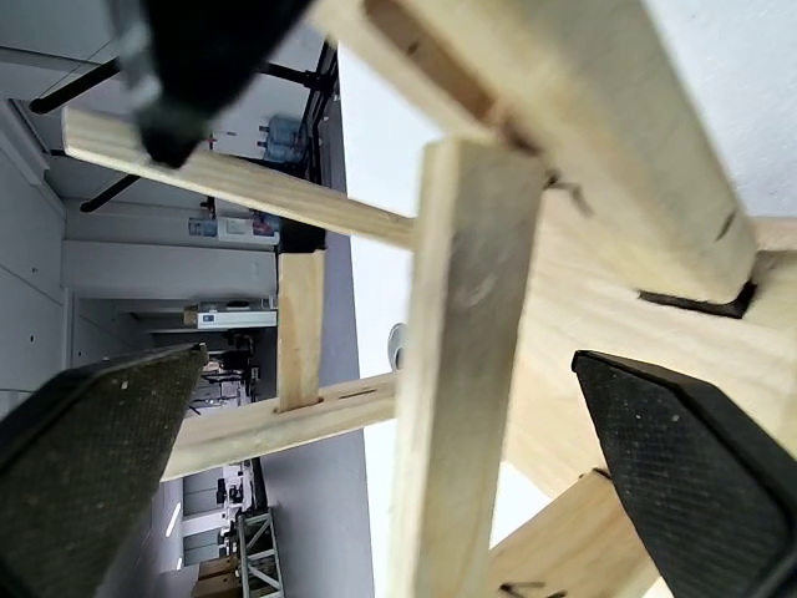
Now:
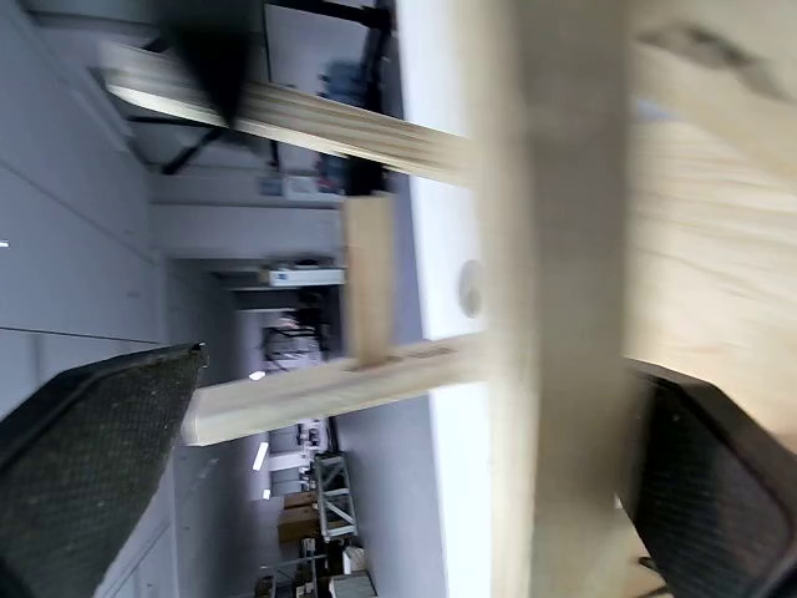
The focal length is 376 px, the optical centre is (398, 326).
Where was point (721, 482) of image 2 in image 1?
on the gripper
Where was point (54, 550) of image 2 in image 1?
on the gripper
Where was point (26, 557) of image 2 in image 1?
on the gripper
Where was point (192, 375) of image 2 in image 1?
on the gripper
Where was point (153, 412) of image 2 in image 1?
on the gripper
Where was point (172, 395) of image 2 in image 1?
on the gripper
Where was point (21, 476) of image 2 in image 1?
on the gripper
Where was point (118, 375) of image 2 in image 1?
on the gripper
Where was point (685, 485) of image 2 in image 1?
on the gripper
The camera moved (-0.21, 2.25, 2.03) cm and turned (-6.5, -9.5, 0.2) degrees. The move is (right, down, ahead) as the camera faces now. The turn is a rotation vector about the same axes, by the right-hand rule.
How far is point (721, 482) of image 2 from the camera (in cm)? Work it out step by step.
In image 1: it moves with the camera, so can't triangulate
Depth by eye ~ 5.4 cm
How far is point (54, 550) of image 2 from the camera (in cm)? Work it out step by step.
In image 1: it moves with the camera, so can't triangulate
Depth by eye ~ 5.1 cm
